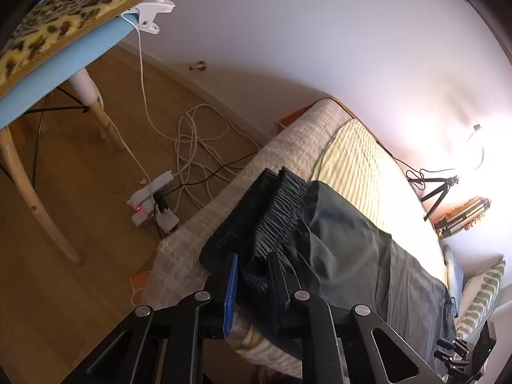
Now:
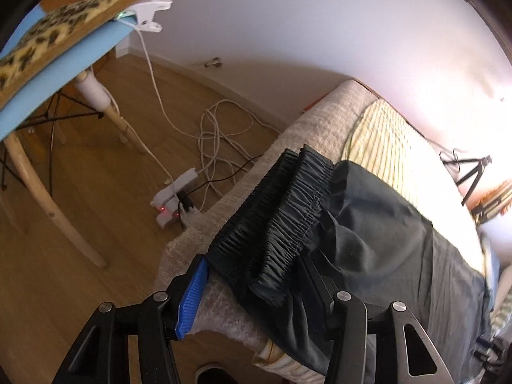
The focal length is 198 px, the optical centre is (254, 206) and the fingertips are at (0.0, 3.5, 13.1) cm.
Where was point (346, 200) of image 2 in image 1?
[317, 211]
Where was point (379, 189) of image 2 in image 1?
[342, 205]
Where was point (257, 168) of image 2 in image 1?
[239, 180]
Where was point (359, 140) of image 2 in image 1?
[329, 160]
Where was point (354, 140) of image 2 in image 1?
[324, 161]
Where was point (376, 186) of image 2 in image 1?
[340, 203]
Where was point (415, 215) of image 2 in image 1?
[372, 229]
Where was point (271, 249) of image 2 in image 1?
[259, 247]
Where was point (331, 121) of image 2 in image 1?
[306, 141]
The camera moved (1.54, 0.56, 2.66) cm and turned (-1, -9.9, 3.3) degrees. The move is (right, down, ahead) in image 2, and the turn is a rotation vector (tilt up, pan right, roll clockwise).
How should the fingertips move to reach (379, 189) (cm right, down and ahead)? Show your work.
In image 1: (342, 205)
Lens distortion: too large to triangulate
Depth by eye ≈ 15.2 cm
Right of the camera ≈ 11.3 cm
Down from the camera ≈ -1.5 cm
Offset = (right, down, depth) − fingertips = (11.3, -1.5, 15.2) − (0.0, 3.5, 13.1) = (11.3, -5.0, 2.1) cm
Between the fingers? no
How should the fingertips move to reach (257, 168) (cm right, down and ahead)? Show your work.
In image 1: (239, 180)
Lens distortion: small
Corrected for the turn = (239, 180) rotated by (1, 9.9, -3.3) degrees = (272, 176)
Shift in x = 272 − 257 = 15 px
Pixels from centre = 272 − 254 = 18 px
Depth = (focal length × move right − pixels from centre × move ahead) ÷ shift = (198 × 1.54 − 18 × 2.66) ÷ 15 = (304.92 − 47.88) ÷ 15 = 257.04 ÷ 15 = 17.1 cm
Right of the camera = (x − centre x) × depth ÷ focal length = (257 − 254) × 17.1 ÷ 198 = 0.3 cm
Down from the camera = (y − centre y) × depth ÷ focal length = (168 − 206) × 17.1 ÷ 198 = -3.3 cm
Offset = (right, down, depth) − fingertips = (0.3, -3.3, 17.1) − (0.0, 3.5, 13.1) = (0.3, -6.8, 4.0) cm
Between the fingers? no
